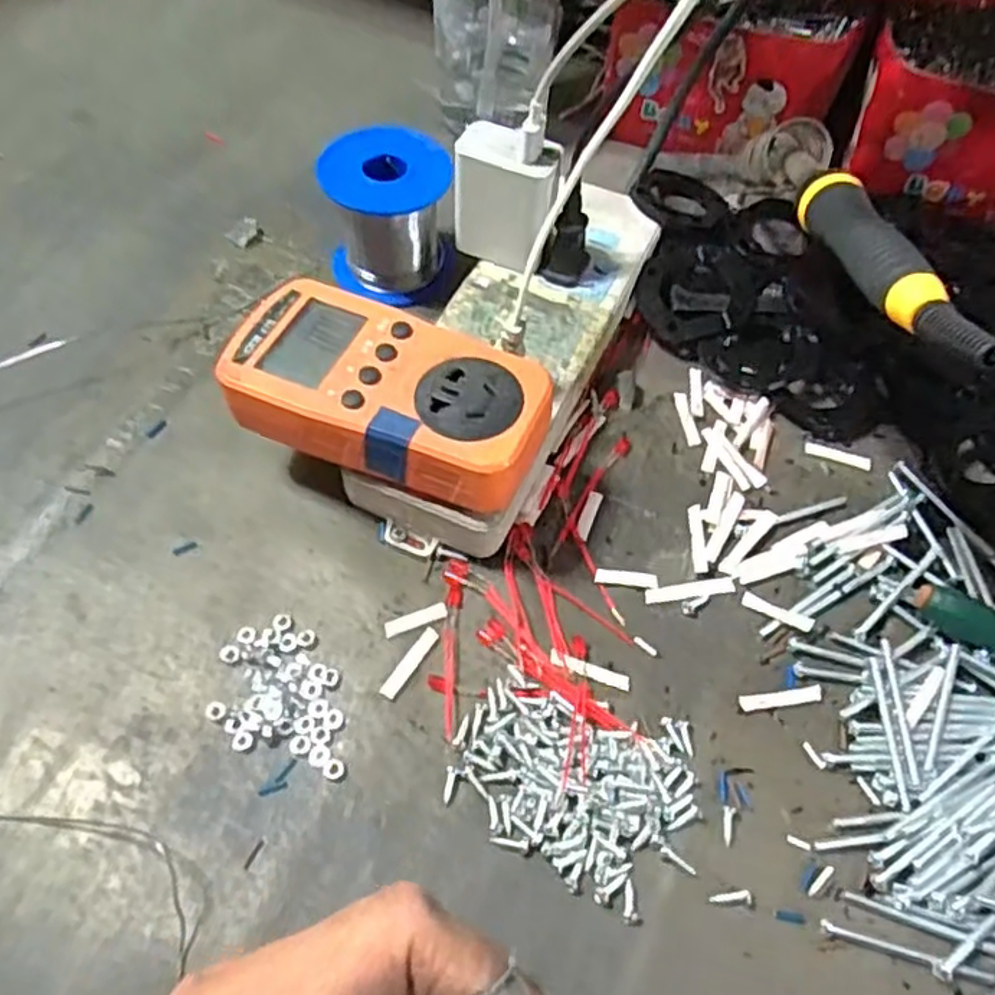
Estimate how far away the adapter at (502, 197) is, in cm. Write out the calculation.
Endpoints: (510, 127), (511, 271)
Physical size ≈ 6.9 cm
Size in pixels = √((511 - 510)² + (271 - 127)²) = 144 px
Focal length ≈ 810 px
Distance = focal length × physical size / size in pixels = 810 × 6.9 / 144 = 38.8 cm
